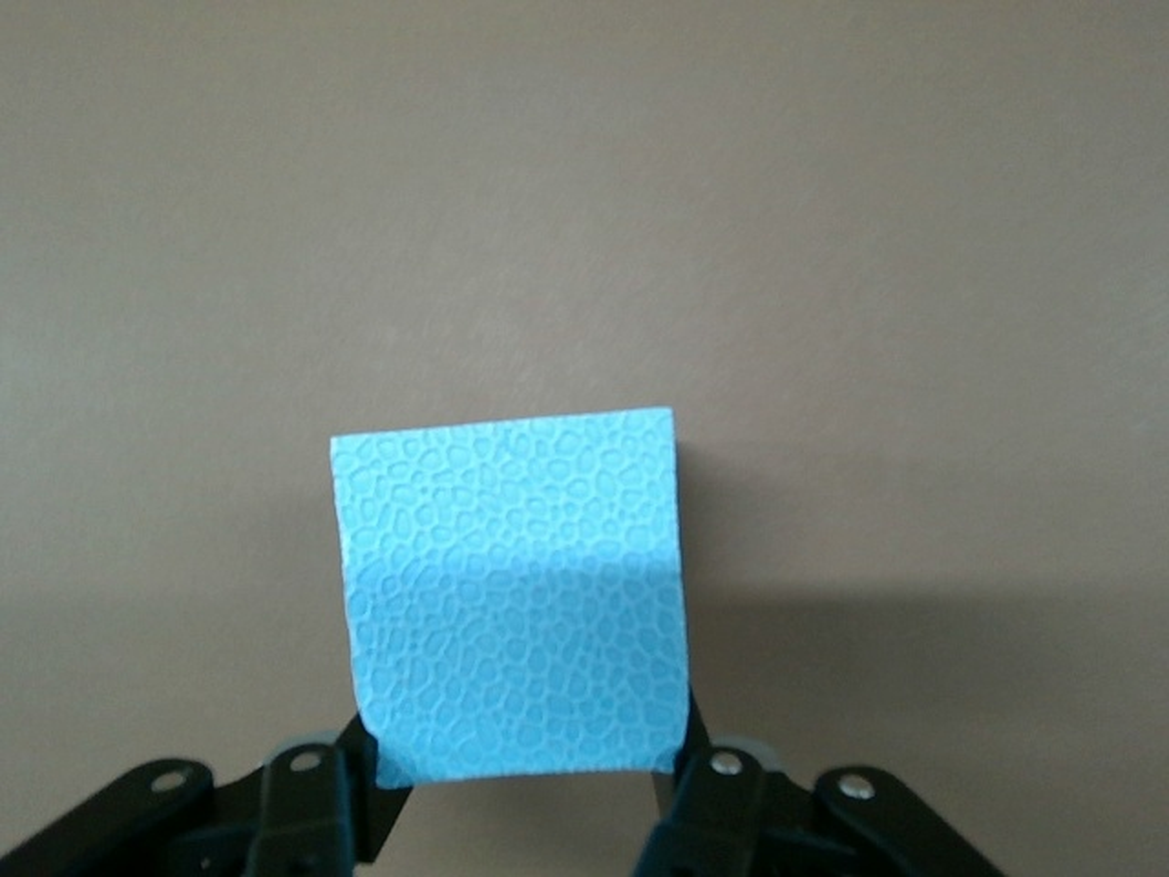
- Give me the range from the camera to the light blue block. In millimeters, please.
= 117
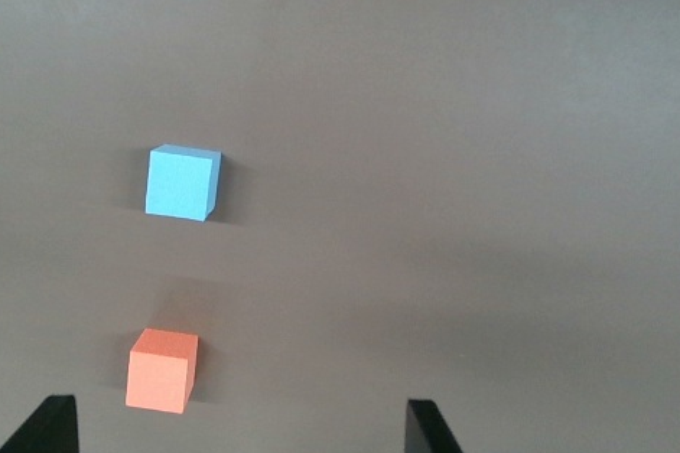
- Give me the range from the camera to the orange block near <162, 357>. In millimeters, please.
= 571
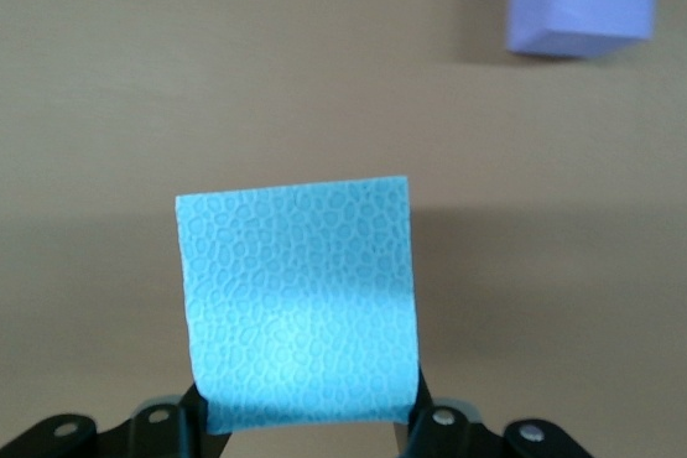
- Give me the range from the camera to the light blue block near <300, 277>. In millimeters, please.
= 117
